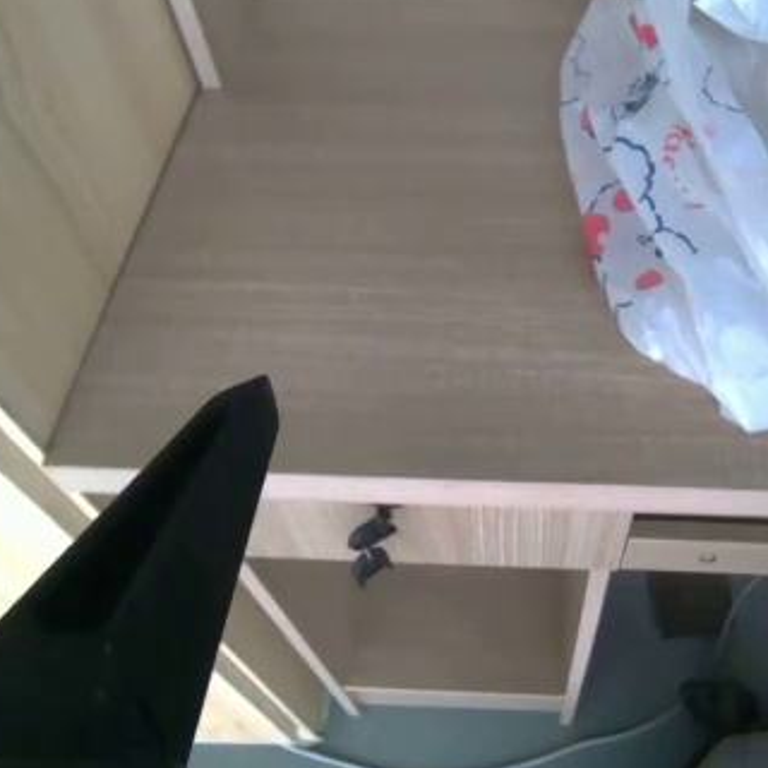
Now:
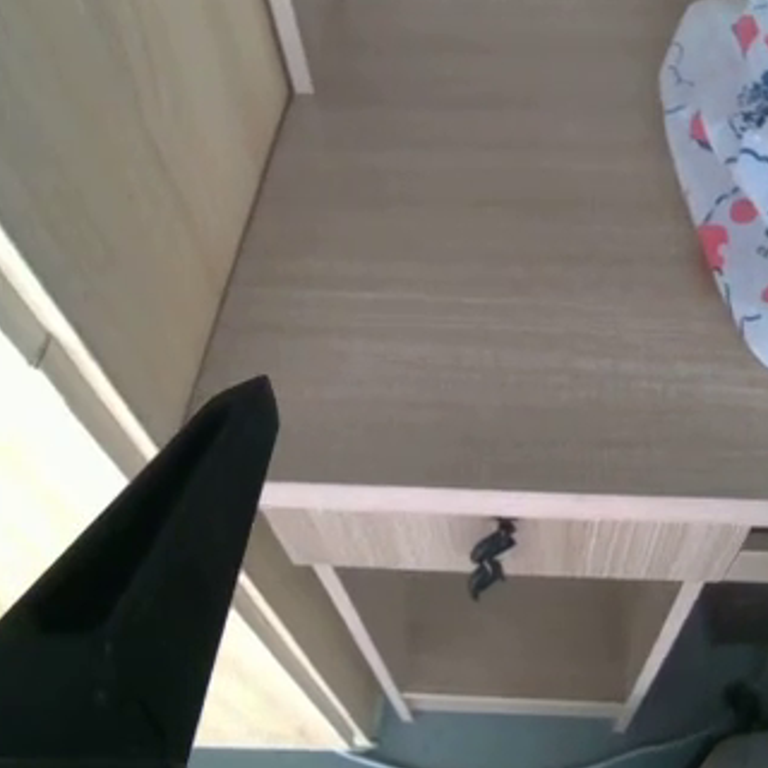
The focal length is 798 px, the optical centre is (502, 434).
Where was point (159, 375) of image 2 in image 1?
[30, 365]
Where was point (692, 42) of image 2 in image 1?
[593, 33]
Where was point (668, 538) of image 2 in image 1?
[554, 526]
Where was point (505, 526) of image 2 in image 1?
[382, 513]
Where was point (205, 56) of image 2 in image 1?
[84, 49]
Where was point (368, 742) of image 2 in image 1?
[313, 736]
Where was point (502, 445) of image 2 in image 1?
[374, 432]
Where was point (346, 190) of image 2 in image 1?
[245, 183]
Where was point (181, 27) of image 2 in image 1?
[52, 20]
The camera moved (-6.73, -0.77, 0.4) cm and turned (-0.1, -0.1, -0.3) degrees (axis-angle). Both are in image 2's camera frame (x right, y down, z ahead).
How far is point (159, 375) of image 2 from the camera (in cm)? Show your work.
In image 1: (30, 365)
Lens distortion: small
Corrected for the turn = (30, 365) rotated by (0.1, 0.1, 0.3) degrees = (32, 361)
Parallax in x = 32 - 159 = -127 px
Pixels from centre = 32 - 502 = -470 px
Depth = (focal length * move right - pixels from centre * move ahead) / parallax = (798 * (-6.73) - (-470) * 0.4) / (-127) = (-5370.54 - (-188)) / (-127) = -5182.54 / (-127) = 40.8 cm
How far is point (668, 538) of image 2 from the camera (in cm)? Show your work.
In image 1: (554, 526)
Lens distortion: small
Corrected for the turn = (554, 526) rotated by (0.1, 0.1, 0.3) degrees = (555, 525)
Parallax in x = 555 - 668 = -113 px
Pixels from centre = 555 - 502 = 53 px
Depth = (focal length * move right - pixels from centre * move ahead) / parallax = (798 * (-6.73) - 53 * 0.4) / (-113) = (-5370.54 - 21.2) / (-113) = -5391.74 / (-113) = 47.7 cm
